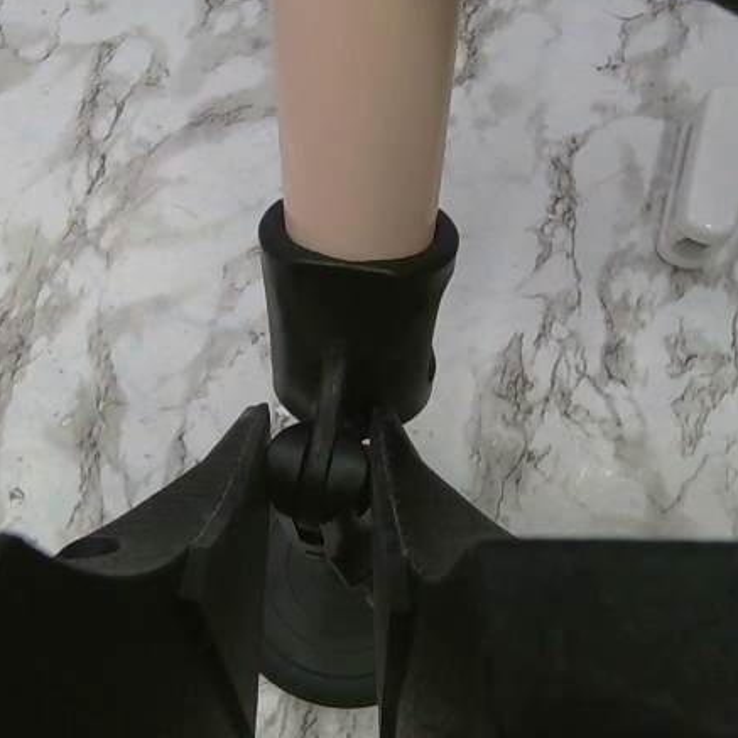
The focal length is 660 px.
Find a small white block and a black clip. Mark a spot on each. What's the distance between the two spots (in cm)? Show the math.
Small white block: pixel (701, 181), depth ≈ 34.9 cm
Black clip: pixel (355, 308), depth ≈ 12.8 cm
Gap in the image plane ≈ 20.1 cm
Depth gap = 34.9 − 12.8 = 22.1 cm
Distance = √(gap in the image plane² + depth gap²) = √(20.1² + 22.1²) = 29.9 cm
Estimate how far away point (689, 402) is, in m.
0.34
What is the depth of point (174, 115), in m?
0.42
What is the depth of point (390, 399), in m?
0.15
